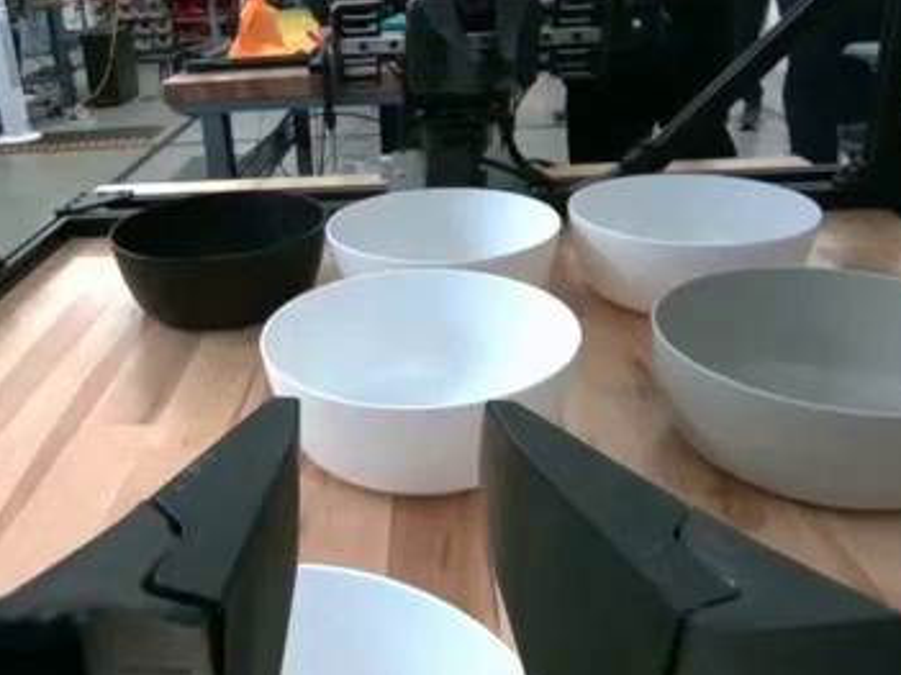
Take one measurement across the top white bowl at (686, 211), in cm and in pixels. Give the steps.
True size ≈ 15.8 cm
Opposite edges: (582, 257), (811, 200)
Size in the image = √((811 - 582)² + (257 - 200)²) = 236 px
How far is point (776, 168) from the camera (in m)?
0.770
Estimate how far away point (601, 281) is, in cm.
55.6
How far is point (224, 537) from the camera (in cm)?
6.8
